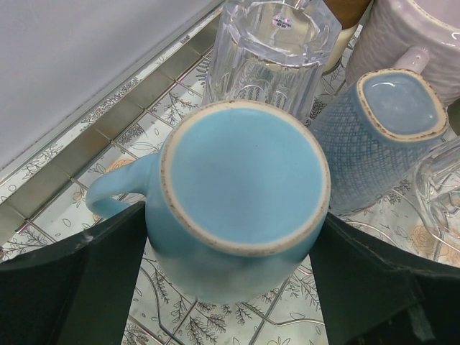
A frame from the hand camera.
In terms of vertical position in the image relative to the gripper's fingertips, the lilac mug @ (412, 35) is further up.
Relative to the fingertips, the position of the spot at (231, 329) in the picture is lower.
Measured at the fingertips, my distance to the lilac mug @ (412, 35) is 16.2 cm.
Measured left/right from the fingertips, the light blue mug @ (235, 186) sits 0.5 cm right.
